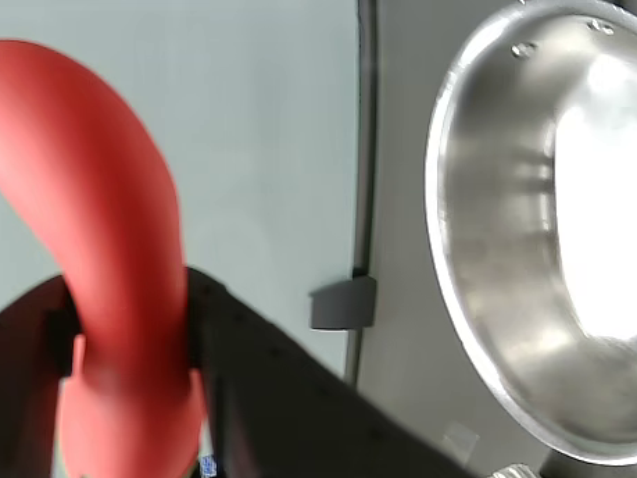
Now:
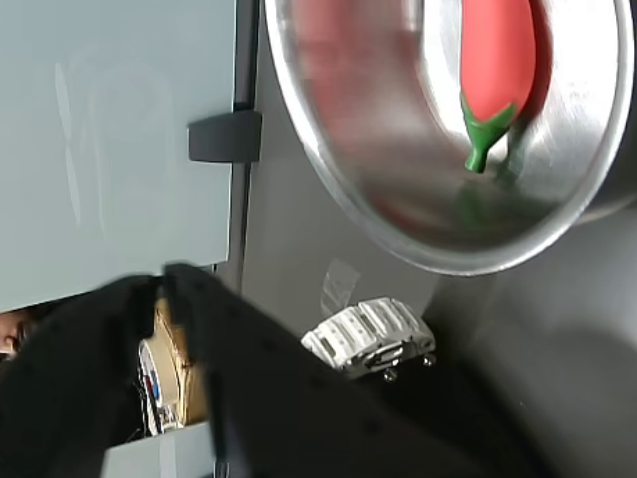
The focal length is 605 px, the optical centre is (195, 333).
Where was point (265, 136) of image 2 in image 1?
[381, 303]
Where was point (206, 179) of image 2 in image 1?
[323, 345]
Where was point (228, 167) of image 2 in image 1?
[344, 333]
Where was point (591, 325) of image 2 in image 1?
out of view
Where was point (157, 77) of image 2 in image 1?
[281, 247]
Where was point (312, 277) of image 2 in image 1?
[430, 438]
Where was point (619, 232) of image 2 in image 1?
out of view
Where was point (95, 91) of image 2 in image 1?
[222, 261]
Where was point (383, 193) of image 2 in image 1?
[533, 384]
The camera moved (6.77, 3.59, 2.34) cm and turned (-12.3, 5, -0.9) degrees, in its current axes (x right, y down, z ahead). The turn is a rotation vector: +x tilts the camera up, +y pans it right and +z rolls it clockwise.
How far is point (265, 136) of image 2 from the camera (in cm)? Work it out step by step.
Same point in image 1: (381, 303)
Lens distortion: too large to triangulate
Estimated depth ≈ 53.4 cm
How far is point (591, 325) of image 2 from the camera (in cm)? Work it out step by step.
Same point in image 1: out of view, so can't triangulate
Estimated depth ≈ 25.2 cm
